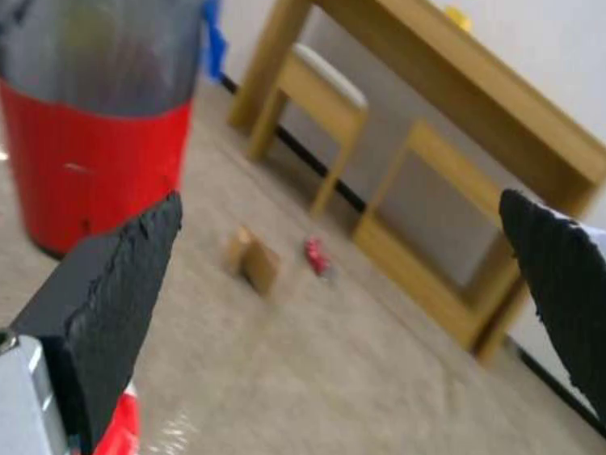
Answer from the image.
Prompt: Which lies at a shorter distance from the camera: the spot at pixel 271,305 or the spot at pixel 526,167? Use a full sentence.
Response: Out of the spot at pixel 271,305 and the spot at pixel 526,167, closest to the camera is the spot at pixel 271,305.

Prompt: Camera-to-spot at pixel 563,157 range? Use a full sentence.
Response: The scene depth at the spot at pixel 563,157 is 1.46 m.

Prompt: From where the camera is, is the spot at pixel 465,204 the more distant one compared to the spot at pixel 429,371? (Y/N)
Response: Y

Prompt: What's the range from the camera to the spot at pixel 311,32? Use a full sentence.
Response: By my estimate, the spot at pixel 311,32 is 2.06 m from the camera.

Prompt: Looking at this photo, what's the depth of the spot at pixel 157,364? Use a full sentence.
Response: Along the camera's viewing axis, the spot at pixel 157,364 is 0.64 m out.

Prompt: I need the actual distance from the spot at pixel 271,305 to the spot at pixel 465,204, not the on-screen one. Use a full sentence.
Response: Taking depth into account, the spot at pixel 271,305 and the spot at pixel 465,204 are 1.38 m apart.

